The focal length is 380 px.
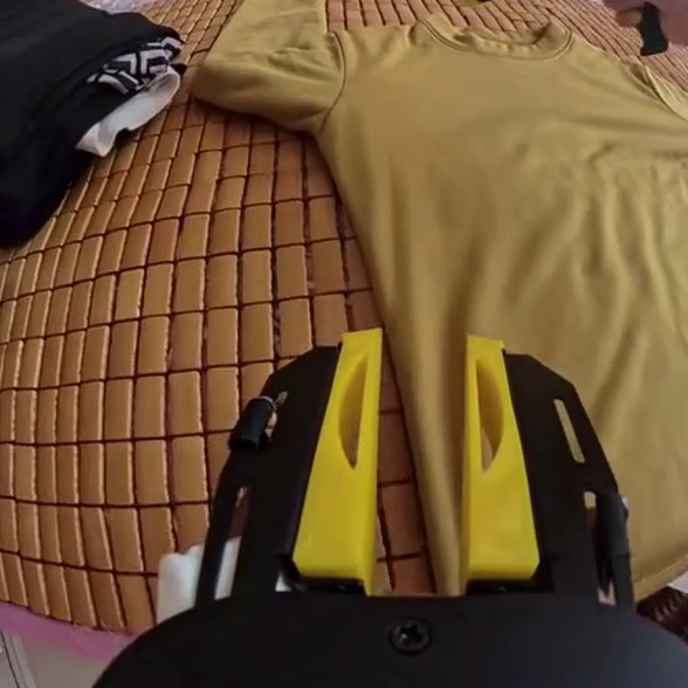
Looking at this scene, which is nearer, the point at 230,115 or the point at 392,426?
the point at 392,426

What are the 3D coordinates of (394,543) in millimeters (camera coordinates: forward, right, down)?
(187, 23, 105)

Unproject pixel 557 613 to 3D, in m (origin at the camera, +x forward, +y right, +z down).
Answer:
(0.044, 0.030, 0.041)

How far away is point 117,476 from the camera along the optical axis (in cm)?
21.0

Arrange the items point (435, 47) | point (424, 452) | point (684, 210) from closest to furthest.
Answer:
point (424, 452) < point (684, 210) < point (435, 47)

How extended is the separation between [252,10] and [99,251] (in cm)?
40.8

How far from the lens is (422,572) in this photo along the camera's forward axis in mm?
180

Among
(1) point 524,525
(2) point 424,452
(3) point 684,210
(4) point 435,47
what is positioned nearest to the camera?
(1) point 524,525

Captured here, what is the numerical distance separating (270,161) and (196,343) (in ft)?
0.510

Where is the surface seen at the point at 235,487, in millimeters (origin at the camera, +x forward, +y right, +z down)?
(78, -24, 30)

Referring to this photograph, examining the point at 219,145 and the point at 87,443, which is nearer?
the point at 87,443

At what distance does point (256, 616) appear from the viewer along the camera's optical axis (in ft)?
0.169

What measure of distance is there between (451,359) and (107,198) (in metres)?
0.311

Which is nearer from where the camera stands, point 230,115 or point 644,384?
point 644,384

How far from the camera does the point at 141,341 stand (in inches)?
9.40

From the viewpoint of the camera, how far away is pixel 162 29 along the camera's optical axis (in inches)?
11.11

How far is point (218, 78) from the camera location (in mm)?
307

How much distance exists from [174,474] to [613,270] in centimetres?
31.7

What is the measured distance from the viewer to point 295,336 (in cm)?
23.2

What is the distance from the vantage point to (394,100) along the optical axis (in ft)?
0.960

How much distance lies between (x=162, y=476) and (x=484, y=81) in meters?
0.426

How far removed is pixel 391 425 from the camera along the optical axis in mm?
209
